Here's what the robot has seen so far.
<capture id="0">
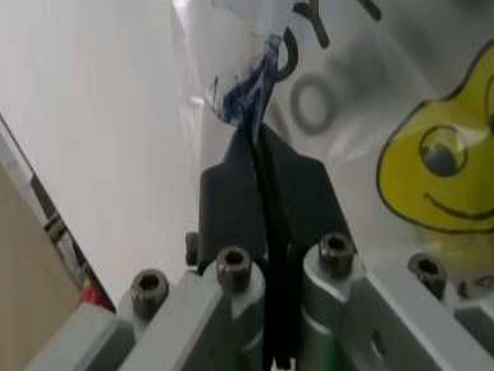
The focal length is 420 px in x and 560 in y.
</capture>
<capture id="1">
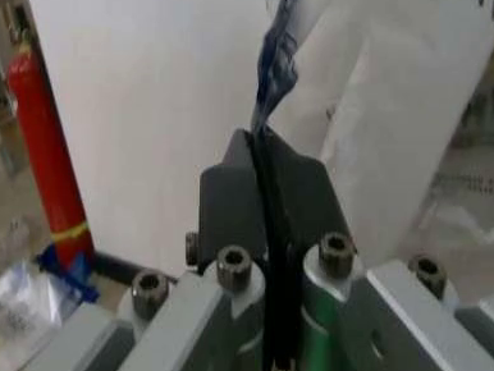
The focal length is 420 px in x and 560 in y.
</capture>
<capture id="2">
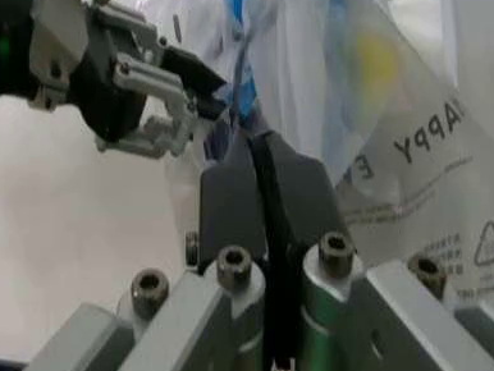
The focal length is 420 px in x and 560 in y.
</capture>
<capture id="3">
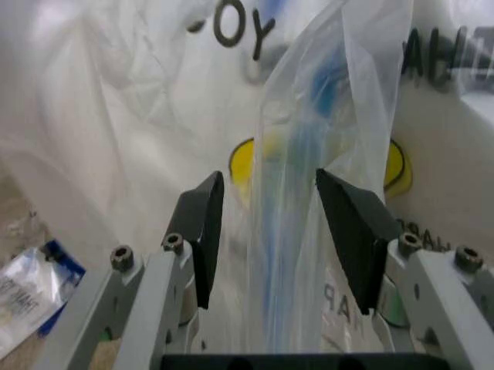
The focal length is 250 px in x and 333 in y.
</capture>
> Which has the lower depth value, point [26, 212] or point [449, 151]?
Point [449, 151] is in front.
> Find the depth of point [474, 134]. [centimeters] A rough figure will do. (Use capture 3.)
Roughly 20 centimeters.
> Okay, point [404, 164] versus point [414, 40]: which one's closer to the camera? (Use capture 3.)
Closer: point [414, 40]
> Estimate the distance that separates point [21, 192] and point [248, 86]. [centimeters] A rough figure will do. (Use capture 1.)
My estimate is 138 centimeters.
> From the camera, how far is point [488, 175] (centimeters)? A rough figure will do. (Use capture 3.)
Roughly 20 centimeters.
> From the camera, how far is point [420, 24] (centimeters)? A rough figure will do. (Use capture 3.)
It's 21 centimeters away.
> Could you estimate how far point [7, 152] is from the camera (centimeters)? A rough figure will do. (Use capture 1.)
194 centimeters from the camera.
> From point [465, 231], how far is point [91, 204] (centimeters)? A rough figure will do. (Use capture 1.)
Straight line: 76 centimeters.
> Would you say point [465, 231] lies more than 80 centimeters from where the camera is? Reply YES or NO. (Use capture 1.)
NO.
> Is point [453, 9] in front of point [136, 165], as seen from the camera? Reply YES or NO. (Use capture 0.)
YES.
